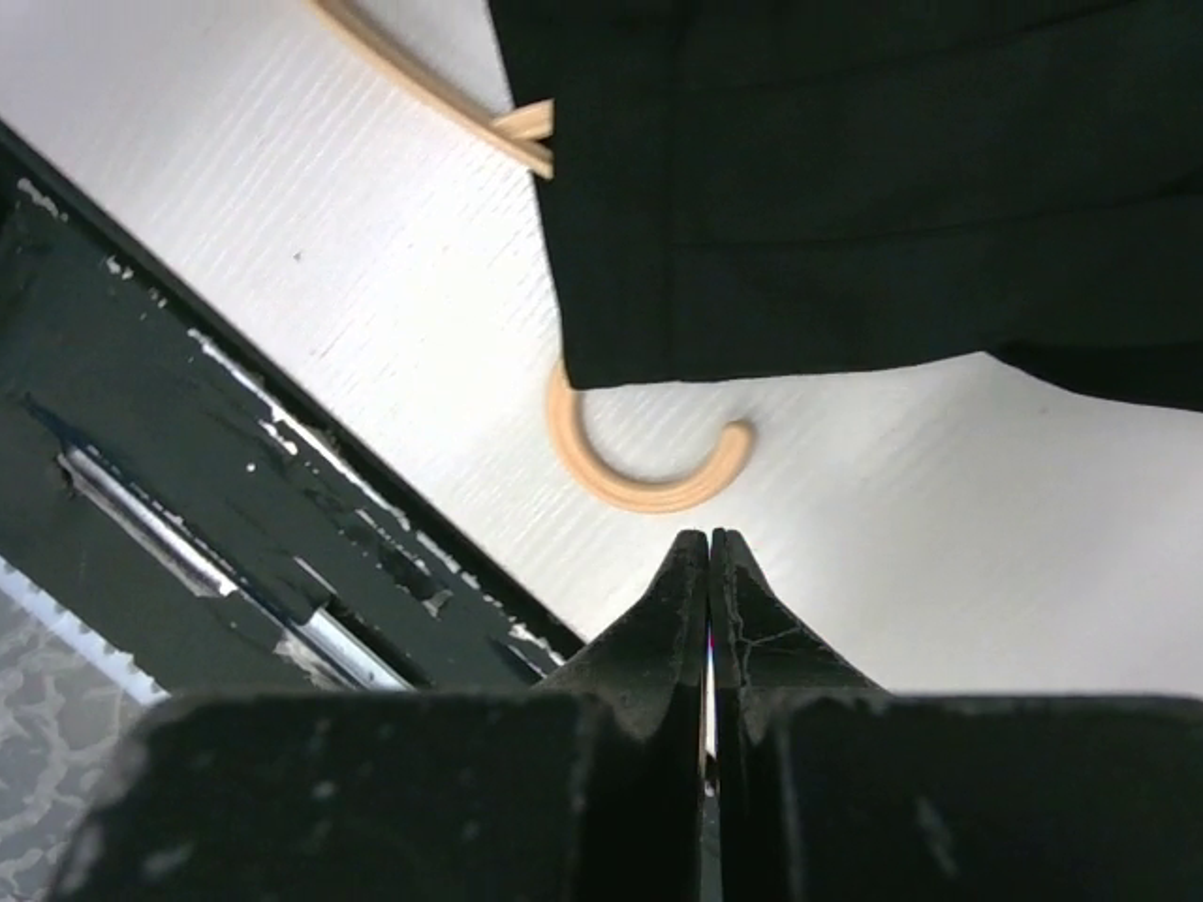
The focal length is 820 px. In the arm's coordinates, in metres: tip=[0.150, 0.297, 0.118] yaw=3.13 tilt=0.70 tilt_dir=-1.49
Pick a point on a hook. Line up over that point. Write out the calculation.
Hook: pixel (624, 493)
Spot straight below the gripper: (740, 440)
Error right in the picture ≈ -0.037 m
Error up in the picture ≈ -0.018 m
Picture right, in the arm's axes = (cos(yaw), sin(yaw)) = (cos(3.13), sin(3.13)) = (-1.000, 0.012)
Picture up, in the arm's axes = (-sin(yaw), cos(yaw)) = (-0.012, -1.000)
Move = error right × picture right + error up × picture up = -0.037 × (-1.000, 0.012) + (-0.018) × (-0.012, -1.000) = (0.037, 0.018) m
New position = tip + move = (0.150, 0.297) + (0.037, 0.018) = (0.187, 0.315) m
Length of the move = √(0.037² + 0.018²) = 0.041 m
Lined up before the move (within 0.02 m)? 0.041 ≥ 0.02, so no
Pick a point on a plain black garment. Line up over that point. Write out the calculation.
Plain black garment: pixel (1168, 198)
Spot straight below the gripper: (740, 440)
Error right in the picture ≈ 0.120 m
Error up in the picture ≈ 0.071 m
Picture right, in the arm's axes = (cos(yaw), sin(yaw)) = (cos(3.13), sin(3.13)) = (-1.000, 0.012)
Picture up, in the arm's axes = (-sin(yaw), cos(yaw)) = (-0.012, -1.000)
Move = error right × picture right + error up × picture up = 0.120 × (-1.000, 0.012) + 0.071 × (-0.012, -1.000) = (-0.121, -0.070) m
New position = tip + move = (0.150, 0.297) + (-0.121, -0.070) = (0.029, 0.227) m
Length of the move = √((-0.121)² + (-0.070)²) = 0.140 m
Lined up before the move (within 0.02 m)? 0.140 ≥ 0.02, so no
